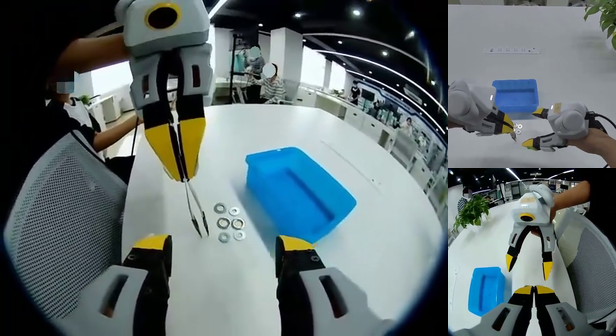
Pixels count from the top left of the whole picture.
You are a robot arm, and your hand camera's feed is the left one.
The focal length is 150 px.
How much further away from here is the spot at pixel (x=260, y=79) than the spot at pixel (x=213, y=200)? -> 1.741 meters
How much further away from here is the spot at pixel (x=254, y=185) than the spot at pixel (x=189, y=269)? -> 0.090 meters
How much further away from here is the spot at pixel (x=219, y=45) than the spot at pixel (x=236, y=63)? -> 1.524 meters
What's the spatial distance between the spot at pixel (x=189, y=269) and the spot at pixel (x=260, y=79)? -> 2.486 meters
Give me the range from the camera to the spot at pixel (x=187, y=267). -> 0.146 meters
